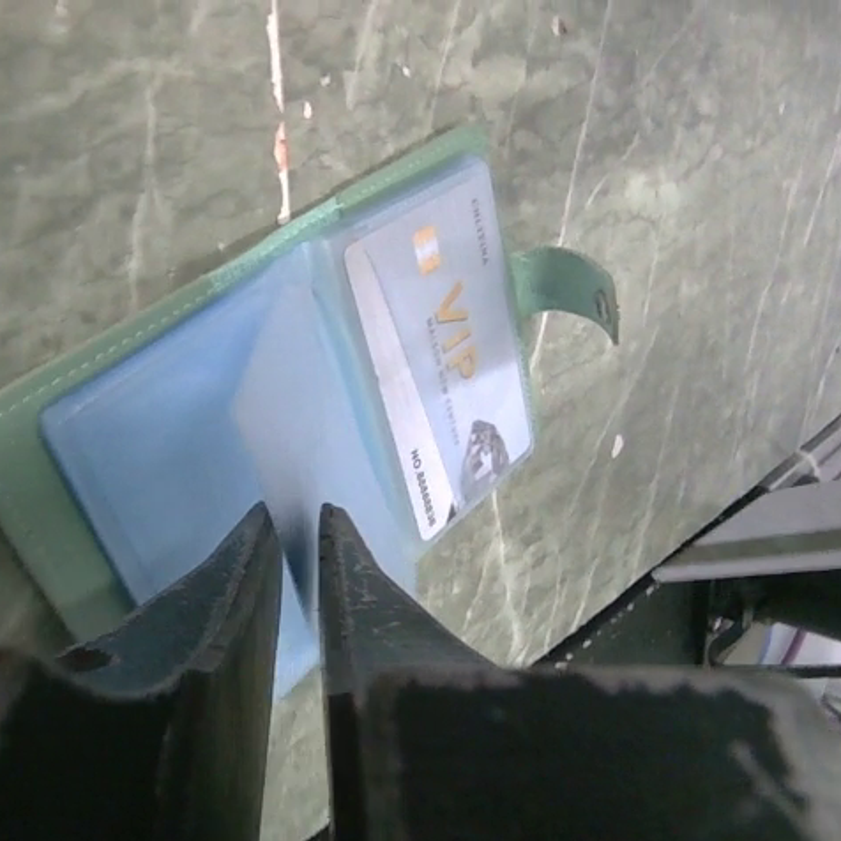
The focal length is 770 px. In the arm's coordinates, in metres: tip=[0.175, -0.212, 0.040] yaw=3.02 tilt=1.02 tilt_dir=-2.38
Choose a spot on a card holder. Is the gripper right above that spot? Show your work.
Card holder: pixel (216, 410)
Where the gripper would land: (220, 494)
Gap right in the image ≈ 0.000 m
Gap up in the image ≈ 0.019 m
Image right, in the arm's axes = (cos(yaw), sin(yaw)) = (cos(3.02), sin(3.02)) = (-0.993, 0.121)
Image up, in the arm's axes = (-sin(yaw), cos(yaw)) = (-0.121, -0.993)
Move = gap right × image right + gap up × image up = 0.000 × (-0.993, 0.121) + 0.019 × (-0.121, -0.993) = (-0.002, -0.019) m
Target = tip + move = (0.175, -0.212) + (-0.002, -0.019) = (0.173, -0.231) m
Distance to move = √((-0.002)² + (-0.019)²) = 0.019 m
Lined up (within 0.02 m)? 0.019 < 0.02, so yes
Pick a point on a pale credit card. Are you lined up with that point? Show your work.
Pale credit card: pixel (424, 265)
Where the gripper would land: (220, 494)
Gap right in the image ≈ 0.057 m
Gap up in the image ≈ 0.051 m
Image right, in the arm's axes = (cos(yaw), sin(yaw)) = (cos(3.02), sin(3.02)) = (-0.993, 0.121)
Image up, in the arm's axes = (-sin(yaw), cos(yaw)) = (-0.121, -0.993)
Move = gap right × image right + gap up × image up = 0.057 × (-0.993, 0.121) + 0.051 × (-0.121, -0.993) = (-0.063, -0.044) m
Target = tip + move = (0.175, -0.212) + (-0.063, -0.044) = (0.112, -0.256) m
Distance to move = √((-0.063)² + (-0.044)²) = 0.077 m
Lined up (within 0.02 m)? 0.077 ≥ 0.02, so no
